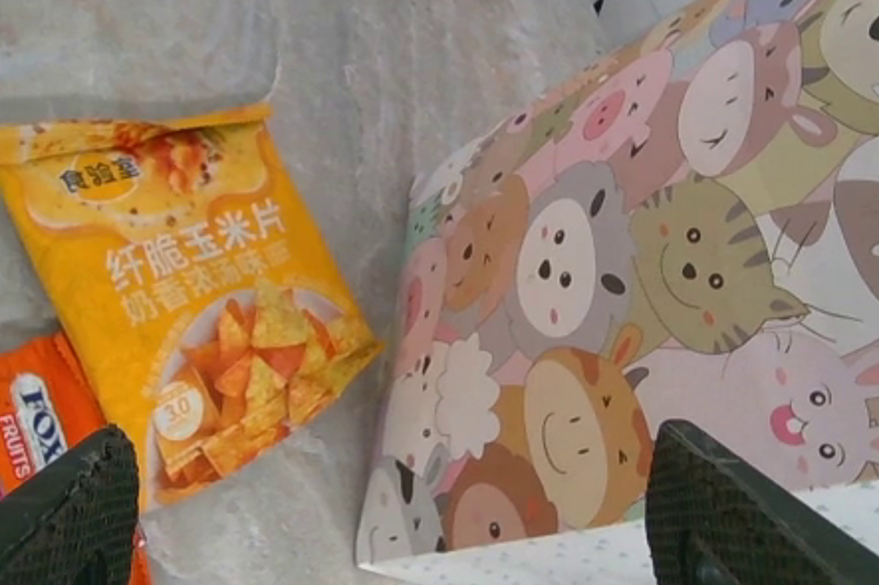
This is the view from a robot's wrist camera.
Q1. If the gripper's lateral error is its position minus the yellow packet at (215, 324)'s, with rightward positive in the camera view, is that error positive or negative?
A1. positive

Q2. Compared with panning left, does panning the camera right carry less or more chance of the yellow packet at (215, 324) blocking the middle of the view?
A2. less

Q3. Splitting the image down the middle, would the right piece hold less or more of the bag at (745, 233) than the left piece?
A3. more

